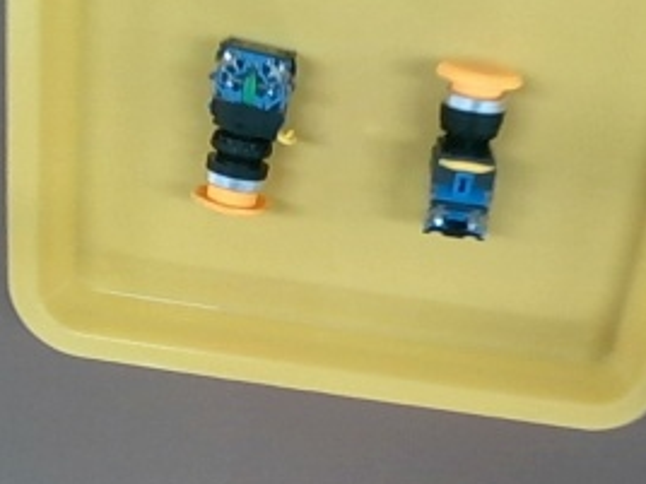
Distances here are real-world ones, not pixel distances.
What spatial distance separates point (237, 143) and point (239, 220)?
5.7 cm

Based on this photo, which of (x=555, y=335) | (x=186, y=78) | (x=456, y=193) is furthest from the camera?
(x=555, y=335)

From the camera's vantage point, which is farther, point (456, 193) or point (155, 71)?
point (155, 71)

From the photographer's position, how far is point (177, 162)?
46.9cm

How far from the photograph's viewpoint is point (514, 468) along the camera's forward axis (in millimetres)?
513

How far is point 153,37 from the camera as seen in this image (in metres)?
0.448

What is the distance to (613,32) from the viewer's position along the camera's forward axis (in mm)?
428

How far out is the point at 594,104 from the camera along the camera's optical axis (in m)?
0.440

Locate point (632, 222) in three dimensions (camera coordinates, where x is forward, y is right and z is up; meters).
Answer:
(0.458, 0.155, 0.010)

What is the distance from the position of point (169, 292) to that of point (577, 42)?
0.787 ft

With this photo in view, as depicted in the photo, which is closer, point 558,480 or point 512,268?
point 512,268

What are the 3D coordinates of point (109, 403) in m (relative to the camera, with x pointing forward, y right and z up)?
(0.521, -0.117, -0.089)

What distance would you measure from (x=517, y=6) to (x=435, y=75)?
49 millimetres

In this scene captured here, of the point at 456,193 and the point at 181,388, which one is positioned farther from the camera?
the point at 181,388

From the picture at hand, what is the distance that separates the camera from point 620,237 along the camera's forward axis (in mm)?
461

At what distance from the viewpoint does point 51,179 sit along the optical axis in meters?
0.460

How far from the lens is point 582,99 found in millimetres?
440

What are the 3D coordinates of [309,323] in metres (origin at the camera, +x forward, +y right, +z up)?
(0.492, -0.006, -0.043)

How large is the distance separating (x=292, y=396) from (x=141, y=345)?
0.088 meters

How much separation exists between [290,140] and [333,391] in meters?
0.129

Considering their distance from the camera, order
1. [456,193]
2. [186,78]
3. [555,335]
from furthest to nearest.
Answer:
[555,335], [186,78], [456,193]

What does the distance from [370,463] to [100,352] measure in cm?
16.0

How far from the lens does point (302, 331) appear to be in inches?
19.29
